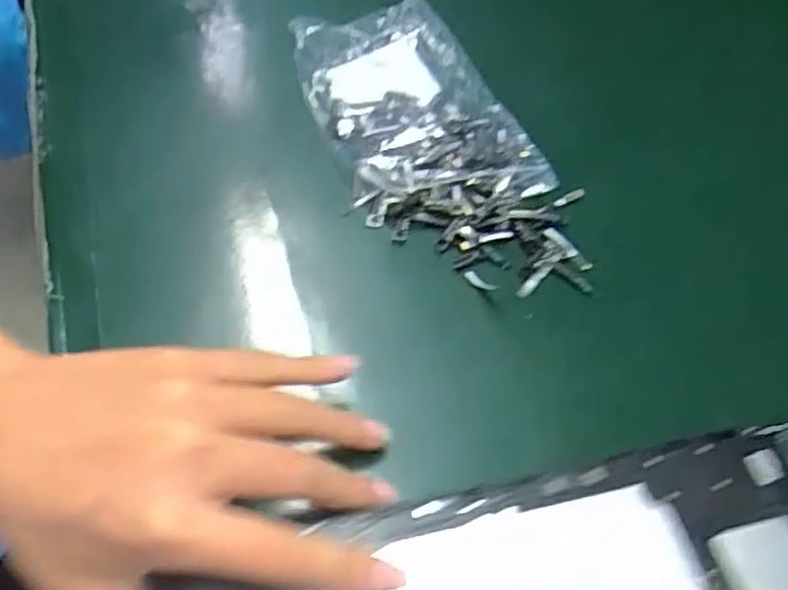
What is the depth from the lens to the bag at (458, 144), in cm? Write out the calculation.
Opposite edges: (300, 19), (527, 298)
Actual span parallel to the image plane ≈ 17.9 cm
Span in the image = √((527 − 300)² + (298 − 19)²) = 360 px
Focal length ≈ 730 px
Depth = focal length × actual span ÷ span in the image = 730 × 17.9 ÷ 360 = 36.3 cm
